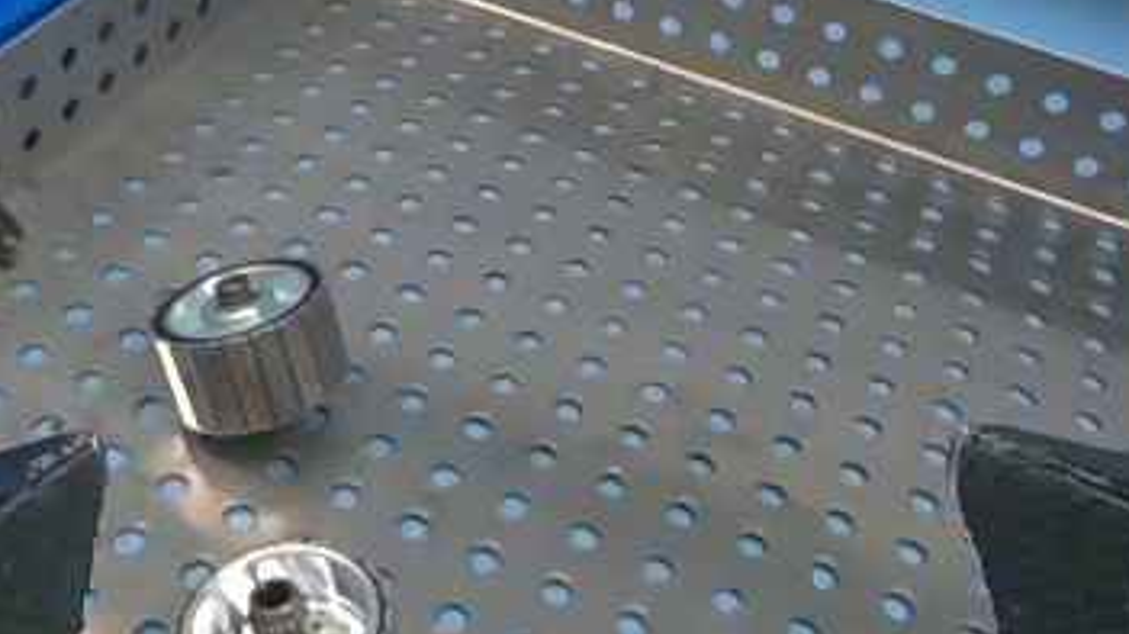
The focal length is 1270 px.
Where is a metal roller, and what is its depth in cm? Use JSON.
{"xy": [249, 339], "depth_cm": 24.6}
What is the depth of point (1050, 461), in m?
0.090
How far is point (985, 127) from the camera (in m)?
0.356
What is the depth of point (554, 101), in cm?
36.7
